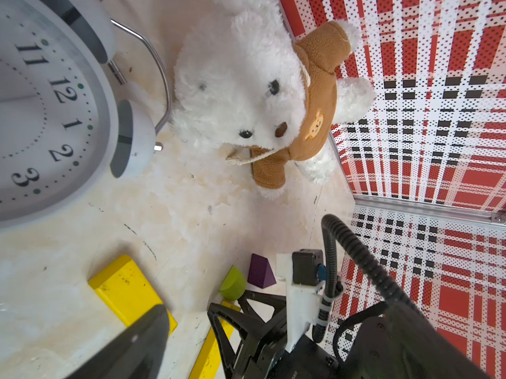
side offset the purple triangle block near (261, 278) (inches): left by 0.9
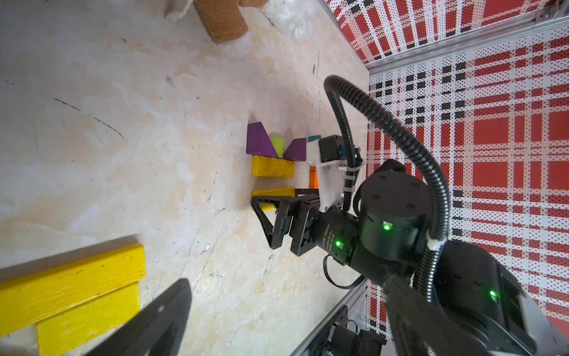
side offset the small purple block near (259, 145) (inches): left by 1.5
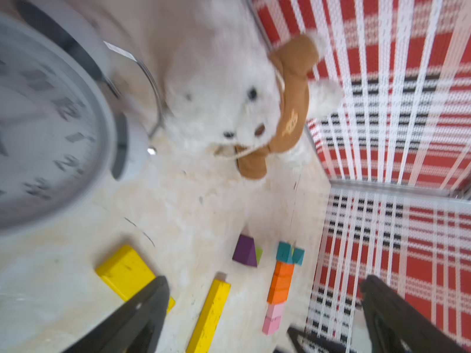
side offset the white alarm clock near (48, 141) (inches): left by 4.8
